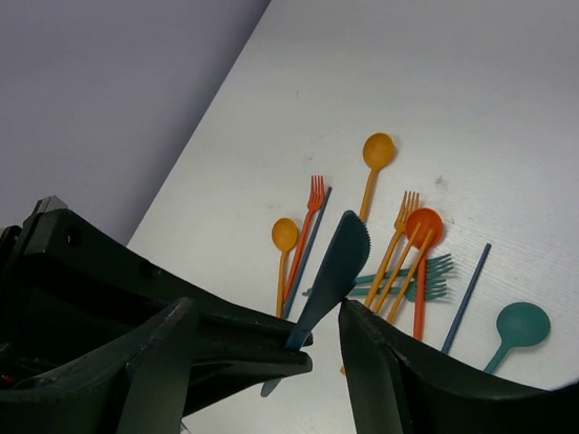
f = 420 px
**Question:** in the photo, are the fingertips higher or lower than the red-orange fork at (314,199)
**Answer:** Lower.

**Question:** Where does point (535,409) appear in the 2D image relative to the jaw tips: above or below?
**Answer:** Below.

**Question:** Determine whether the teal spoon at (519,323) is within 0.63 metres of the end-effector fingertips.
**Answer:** Yes.

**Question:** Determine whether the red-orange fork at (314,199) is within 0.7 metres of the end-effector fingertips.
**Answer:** Yes.

